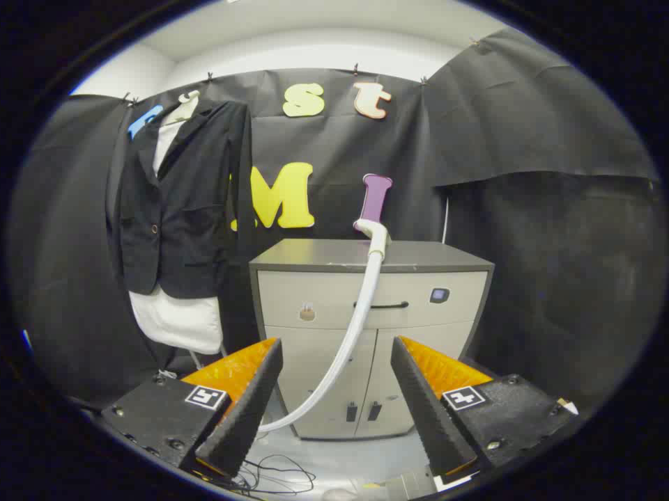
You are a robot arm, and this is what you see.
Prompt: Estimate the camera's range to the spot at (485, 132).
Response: 50.0 centimeters or so.

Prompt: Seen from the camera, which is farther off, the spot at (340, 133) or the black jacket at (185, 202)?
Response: the spot at (340, 133)

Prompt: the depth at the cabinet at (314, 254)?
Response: It's about 51.0 centimeters away.

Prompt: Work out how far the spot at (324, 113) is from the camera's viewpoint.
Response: 84.2 centimeters, roughly.

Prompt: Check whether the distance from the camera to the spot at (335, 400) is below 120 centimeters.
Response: yep

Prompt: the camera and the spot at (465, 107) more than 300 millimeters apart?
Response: yep

